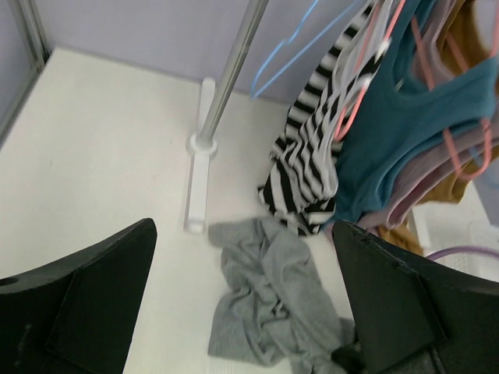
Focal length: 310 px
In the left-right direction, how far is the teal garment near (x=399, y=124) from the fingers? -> The lateral move that lines the hand up with the teal garment near (x=399, y=124) is 21.8 cm right.
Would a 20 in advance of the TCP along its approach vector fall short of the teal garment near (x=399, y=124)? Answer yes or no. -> No
